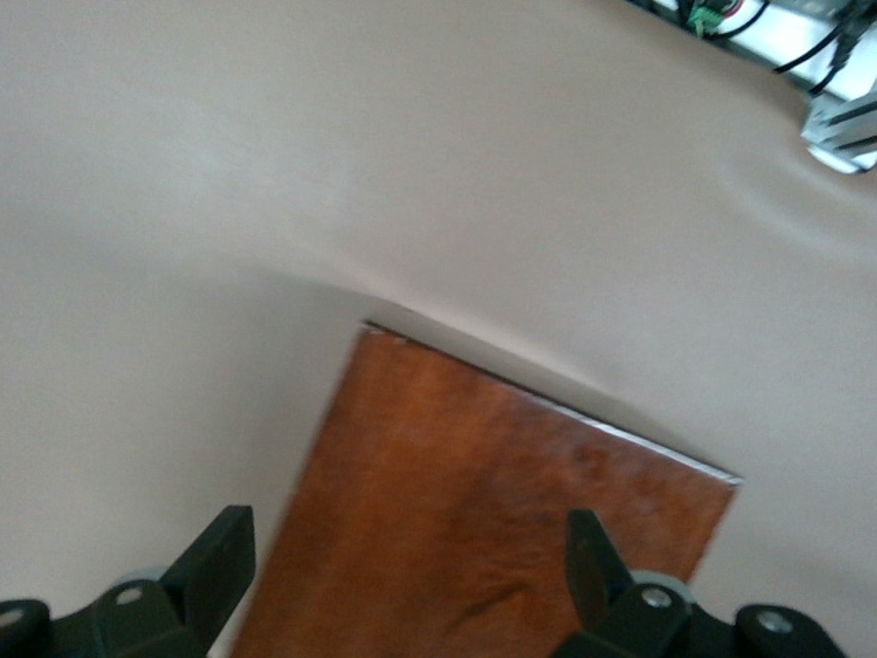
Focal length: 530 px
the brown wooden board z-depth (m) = 0.33
